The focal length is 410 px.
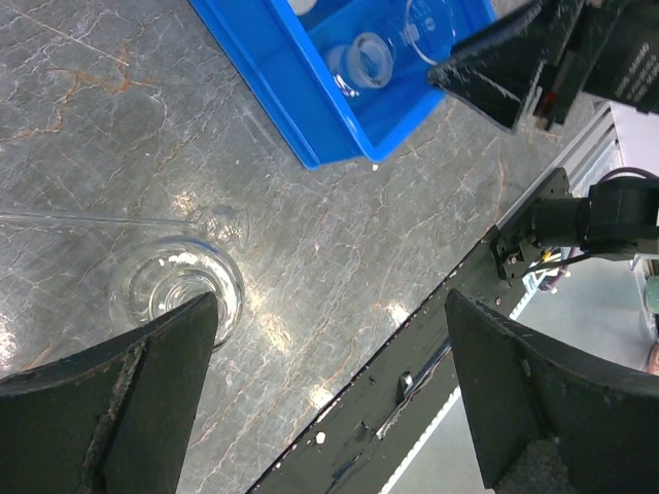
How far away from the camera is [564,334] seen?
60.8 centimetres

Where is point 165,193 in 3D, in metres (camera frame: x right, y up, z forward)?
(-0.116, 0.037, 0.275)

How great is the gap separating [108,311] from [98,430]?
0.686 ft

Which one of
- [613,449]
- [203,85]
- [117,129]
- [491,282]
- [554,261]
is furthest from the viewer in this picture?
[554,261]

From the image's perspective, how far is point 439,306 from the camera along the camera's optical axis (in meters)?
0.440

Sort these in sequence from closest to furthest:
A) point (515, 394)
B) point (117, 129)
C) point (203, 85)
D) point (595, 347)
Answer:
point (515, 394)
point (117, 129)
point (203, 85)
point (595, 347)

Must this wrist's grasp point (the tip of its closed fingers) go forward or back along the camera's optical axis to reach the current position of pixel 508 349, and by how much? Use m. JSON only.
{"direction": "back", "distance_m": 0.055}

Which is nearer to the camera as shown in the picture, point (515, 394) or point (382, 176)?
point (515, 394)

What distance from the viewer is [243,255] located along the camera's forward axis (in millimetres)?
309

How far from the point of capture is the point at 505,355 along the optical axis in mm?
97

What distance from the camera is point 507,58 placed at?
0.248m

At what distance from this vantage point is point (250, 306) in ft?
1.031

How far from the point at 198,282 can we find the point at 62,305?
0.270 ft

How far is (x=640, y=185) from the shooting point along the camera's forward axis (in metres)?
0.416

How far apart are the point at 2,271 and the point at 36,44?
13.2 cm

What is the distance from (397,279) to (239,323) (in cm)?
16.8

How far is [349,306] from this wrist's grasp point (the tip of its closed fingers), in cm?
22.4

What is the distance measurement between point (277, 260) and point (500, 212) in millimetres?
315

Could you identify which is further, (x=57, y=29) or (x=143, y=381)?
(x=57, y=29)

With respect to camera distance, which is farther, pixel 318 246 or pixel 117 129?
pixel 318 246

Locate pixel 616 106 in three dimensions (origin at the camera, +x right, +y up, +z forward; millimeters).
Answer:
(477, 241, 678)

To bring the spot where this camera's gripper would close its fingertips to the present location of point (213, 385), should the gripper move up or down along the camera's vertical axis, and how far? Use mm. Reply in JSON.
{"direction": "down", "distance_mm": 83}

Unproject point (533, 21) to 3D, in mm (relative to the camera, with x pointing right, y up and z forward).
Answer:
(111, 127, 223)

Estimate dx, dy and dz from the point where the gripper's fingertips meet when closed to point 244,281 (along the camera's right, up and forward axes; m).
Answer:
(-0.068, -0.007, 0.161)

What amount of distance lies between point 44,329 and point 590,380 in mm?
277

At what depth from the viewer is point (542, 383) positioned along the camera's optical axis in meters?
0.079

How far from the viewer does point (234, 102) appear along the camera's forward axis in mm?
301
